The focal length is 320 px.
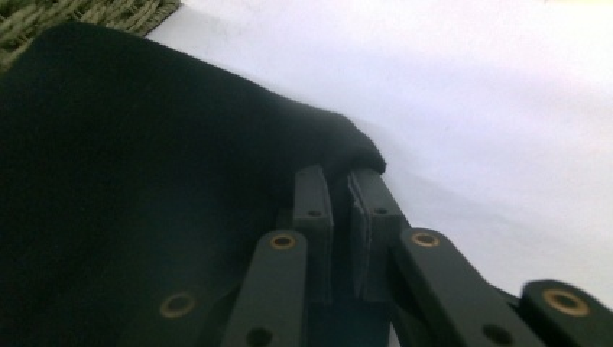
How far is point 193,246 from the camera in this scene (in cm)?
10.3

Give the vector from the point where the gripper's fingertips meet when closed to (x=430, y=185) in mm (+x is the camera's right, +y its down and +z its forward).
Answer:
(37, -2, 4)

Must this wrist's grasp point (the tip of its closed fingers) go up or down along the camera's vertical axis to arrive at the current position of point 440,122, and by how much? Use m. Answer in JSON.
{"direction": "up", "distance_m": 0.027}

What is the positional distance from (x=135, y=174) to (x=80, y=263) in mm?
35

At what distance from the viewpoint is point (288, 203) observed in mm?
104

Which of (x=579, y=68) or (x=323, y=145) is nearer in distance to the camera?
(x=323, y=145)

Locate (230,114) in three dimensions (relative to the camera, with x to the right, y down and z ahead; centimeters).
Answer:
(-2.9, -2.3, 12.3)

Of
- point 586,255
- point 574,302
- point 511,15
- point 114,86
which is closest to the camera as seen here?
point 574,302

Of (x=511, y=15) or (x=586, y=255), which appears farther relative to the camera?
(x=511, y=15)

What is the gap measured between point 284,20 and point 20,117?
0.433 ft

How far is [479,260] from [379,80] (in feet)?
0.29

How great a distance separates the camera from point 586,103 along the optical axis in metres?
0.12

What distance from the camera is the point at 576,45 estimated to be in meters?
0.14

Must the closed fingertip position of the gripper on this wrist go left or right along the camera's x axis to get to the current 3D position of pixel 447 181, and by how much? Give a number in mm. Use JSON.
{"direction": "right", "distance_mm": 43}

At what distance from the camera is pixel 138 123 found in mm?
120

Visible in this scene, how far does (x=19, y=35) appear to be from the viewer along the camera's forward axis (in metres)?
0.15

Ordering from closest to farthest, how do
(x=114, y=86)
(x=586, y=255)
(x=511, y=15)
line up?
1. (x=586, y=255)
2. (x=114, y=86)
3. (x=511, y=15)

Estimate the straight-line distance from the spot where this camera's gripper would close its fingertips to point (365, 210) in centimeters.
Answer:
3.4

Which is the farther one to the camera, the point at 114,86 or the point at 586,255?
the point at 114,86

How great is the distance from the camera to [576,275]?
0.308ft

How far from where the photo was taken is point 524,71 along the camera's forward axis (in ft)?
0.44

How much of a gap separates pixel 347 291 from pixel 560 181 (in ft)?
0.28

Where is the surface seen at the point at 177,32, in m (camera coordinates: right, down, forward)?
(-0.080, -0.087, 0.194)

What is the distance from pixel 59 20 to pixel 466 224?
0.21m

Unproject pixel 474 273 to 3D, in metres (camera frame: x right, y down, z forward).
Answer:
(0.031, 0.019, 0.057)

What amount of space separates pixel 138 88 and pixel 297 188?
0.263 ft

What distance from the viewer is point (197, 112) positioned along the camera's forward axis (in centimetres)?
12.3
